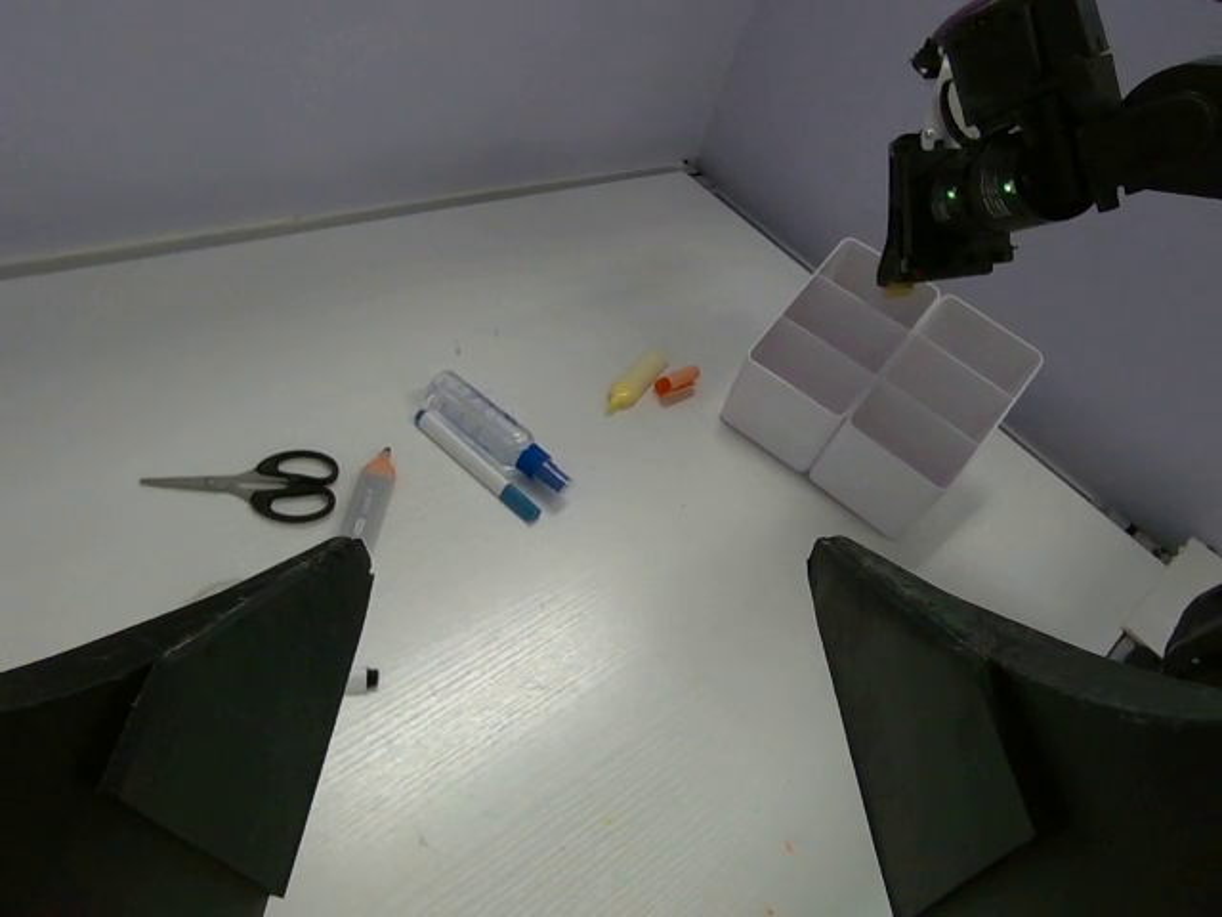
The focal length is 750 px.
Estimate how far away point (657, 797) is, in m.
0.419
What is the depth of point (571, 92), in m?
0.799
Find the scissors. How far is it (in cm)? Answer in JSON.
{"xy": [256, 488], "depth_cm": 47.8}
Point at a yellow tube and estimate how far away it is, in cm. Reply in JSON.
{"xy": [634, 383], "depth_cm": 63.4}
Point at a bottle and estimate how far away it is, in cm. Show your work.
Position in the image: (451, 396)
Endpoints: (432, 383), (566, 488)
Apparent size = sqrt((566 - 432)^2 + (488 - 383)^2) = 170 px
Real size: about 13.0 cm
Distance from the camera = focal length * real size / apparent size = 750 * 13.0 / 170 = 57.4 cm
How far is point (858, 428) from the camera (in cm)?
60.2
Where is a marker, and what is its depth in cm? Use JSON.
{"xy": [434, 428], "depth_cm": 54.8}
